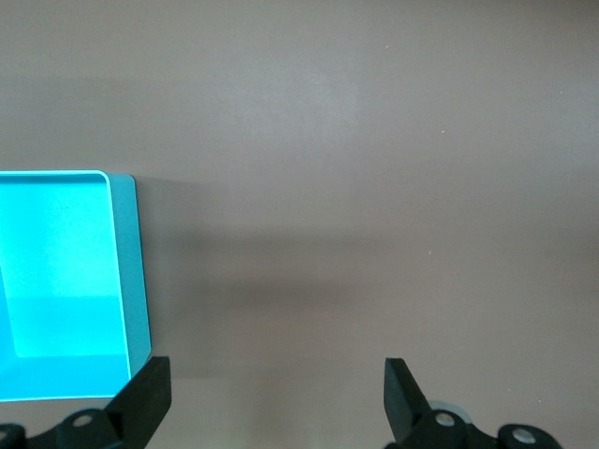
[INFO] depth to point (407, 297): 61.5cm
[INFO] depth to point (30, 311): 59.1cm
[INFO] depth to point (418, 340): 63.4cm
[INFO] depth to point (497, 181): 57.5cm
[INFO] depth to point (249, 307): 60.8cm
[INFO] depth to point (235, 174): 55.8cm
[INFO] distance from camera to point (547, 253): 60.6cm
